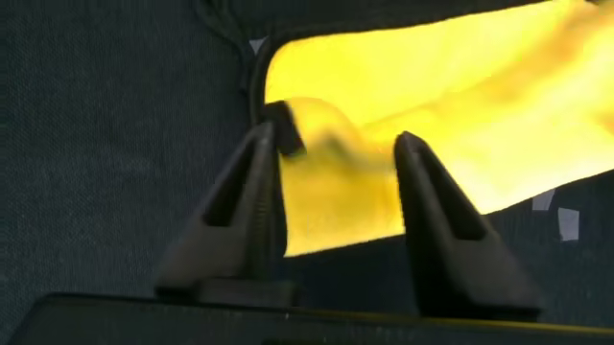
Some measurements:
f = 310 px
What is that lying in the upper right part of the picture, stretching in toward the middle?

It looks like a bright yellow piece of cloth, partly folded over.

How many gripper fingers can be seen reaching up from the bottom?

There are two gripper fingers.

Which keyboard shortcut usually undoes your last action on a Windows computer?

Ctrl+Z

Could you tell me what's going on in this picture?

A dark two-fingered gripper is held over a bright yellow cloth-like item on a dark surface, with a few small grey patches nearby.

What's the as-the-crow-flies distance from the towel at (460, 86) to the spot at (358, 111)? In centimetres, please.

7.8 cm

